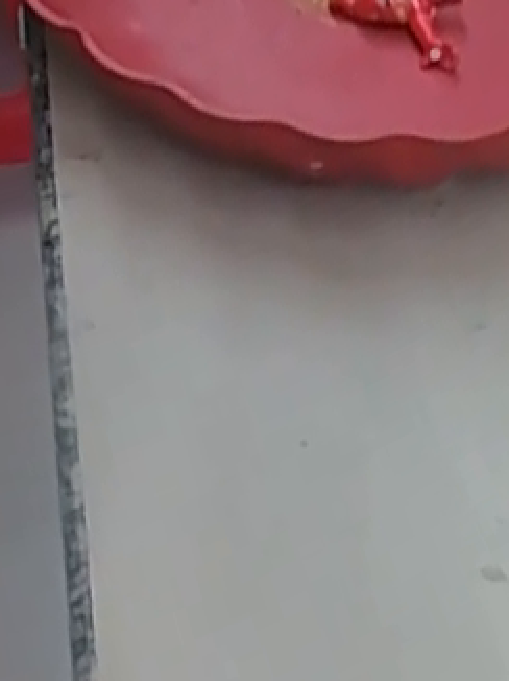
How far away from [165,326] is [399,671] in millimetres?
112

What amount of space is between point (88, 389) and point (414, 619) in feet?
0.346

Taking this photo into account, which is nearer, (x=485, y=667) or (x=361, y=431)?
(x=485, y=667)

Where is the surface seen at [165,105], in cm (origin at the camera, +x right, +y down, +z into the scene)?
(-2.3, -6.1, 31.3)

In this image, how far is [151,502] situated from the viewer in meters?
0.307

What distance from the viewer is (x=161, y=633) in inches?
11.26

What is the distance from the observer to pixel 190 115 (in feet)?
1.033

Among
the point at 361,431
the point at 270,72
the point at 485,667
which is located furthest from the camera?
the point at 270,72

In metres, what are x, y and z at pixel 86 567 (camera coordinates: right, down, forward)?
(-0.041, 0.056, 0.300)

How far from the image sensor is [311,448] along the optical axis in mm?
312

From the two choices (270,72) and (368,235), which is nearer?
(368,235)

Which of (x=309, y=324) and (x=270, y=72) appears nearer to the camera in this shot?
(x=309, y=324)

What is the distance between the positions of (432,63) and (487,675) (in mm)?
188

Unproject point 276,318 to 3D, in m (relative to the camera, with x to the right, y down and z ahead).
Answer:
(0.006, -0.006, 0.330)

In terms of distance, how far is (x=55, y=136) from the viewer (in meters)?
0.365

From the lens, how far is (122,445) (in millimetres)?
316

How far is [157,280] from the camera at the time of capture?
33.7 cm

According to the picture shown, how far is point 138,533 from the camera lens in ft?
0.992

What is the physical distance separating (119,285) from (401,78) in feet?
0.370

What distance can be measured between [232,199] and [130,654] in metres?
0.129

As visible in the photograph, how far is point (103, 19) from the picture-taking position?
0.372 meters

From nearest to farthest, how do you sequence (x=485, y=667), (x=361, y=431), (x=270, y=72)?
(x=485, y=667), (x=361, y=431), (x=270, y=72)
